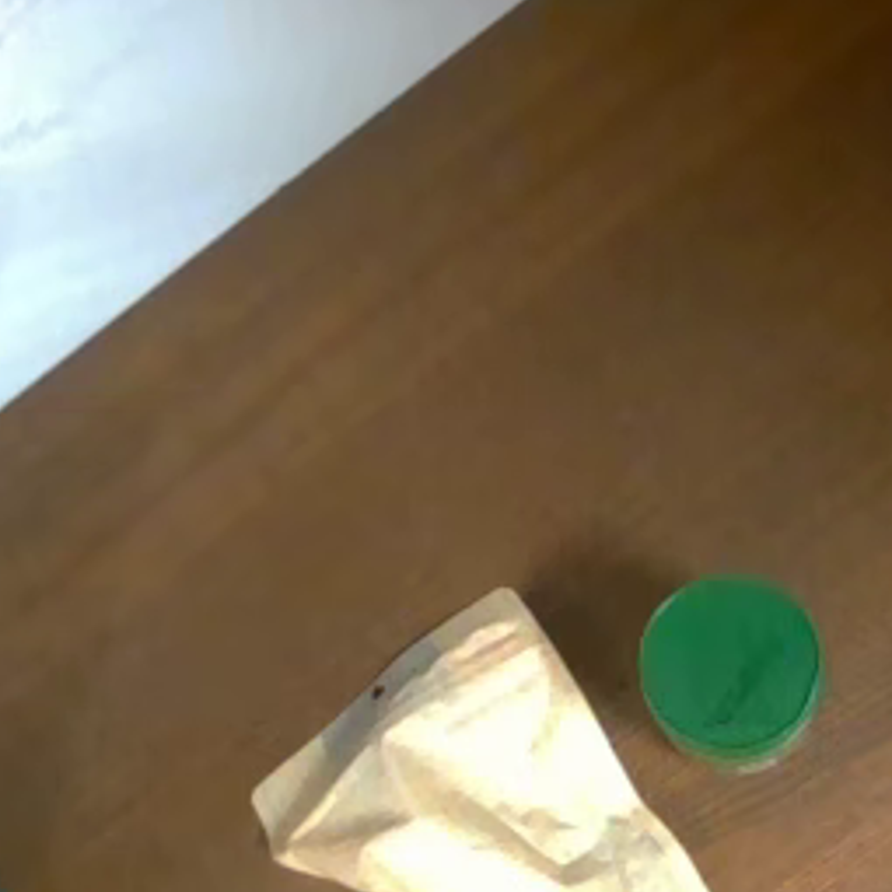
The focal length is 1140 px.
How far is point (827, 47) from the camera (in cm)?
57.2
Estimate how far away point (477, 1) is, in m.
0.605
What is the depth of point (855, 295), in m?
0.532
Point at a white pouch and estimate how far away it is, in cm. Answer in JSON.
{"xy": [452, 799], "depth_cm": 47.1}
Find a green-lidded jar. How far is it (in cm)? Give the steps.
Pixel: (732, 648)
Edge pixels: (731, 578), (731, 767)
Size in pixels = 767 - 578 = 189 px
Actual size ≈ 6.9 cm
Depth = focal length · actual size / size in pixels = 1140 · 6.9 / 189 = 41.6 cm
